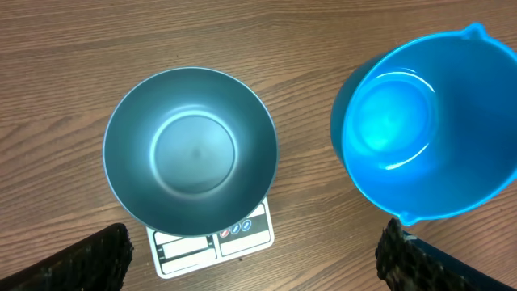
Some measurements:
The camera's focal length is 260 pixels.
How far apart are the jaw tips and the scoop at column 428, row 124?
(A) 13.2cm
(B) 86.4cm
(C) 24.7cm
(D) 46.2cm
-> A
If I wanted my jaws lined up with the bowl at column 191, row 149, how far would I slide sideways?
(A) 8.1cm left
(B) 8.1cm right
-> A
Tell me the distance between the camera and the bowl at column 191, row 149.
(A) 63.1cm
(B) 31.7cm
(C) 8.0cm
(D) 16.0cm
-> B
